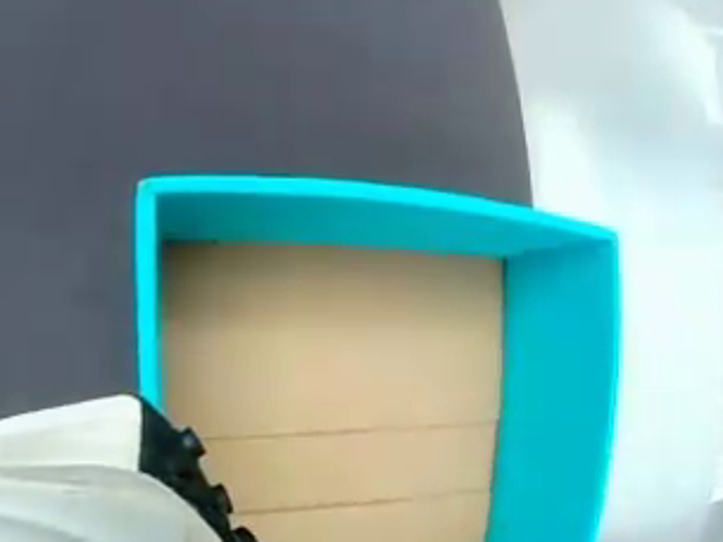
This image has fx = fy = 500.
The straight-line distance between the open shoebox at (564, 433) and the spot at pixel (291, 158) is 29.5 cm.
Behind the spot at pixel (293, 188), at a greater camera distance, sits the open shoebox at (564, 433), by 10.8 cm.
Comparing how far the spot at pixel (162, 205) and the spot at pixel (538, 528) are from the camera, the nearer is the spot at pixel (162, 205).
Looking at the spot at pixel (48, 167) and the spot at pixel (507, 417), what sits nearer the lens is the spot at pixel (48, 167).
In the real scene, the spot at pixel (293, 188) and the spot at pixel (267, 143) are separated by 16.0 cm, point to point.
The Euclidean distance from the spot at pixel (507, 417) to the spot at pixel (48, 167) measures 42.5 cm.
Going straight from the spot at pixel (162, 205) to the spot at pixel (538, 528) covers 36.1 cm.
The spot at pixel (267, 143) sits 38.2 cm from the camera.
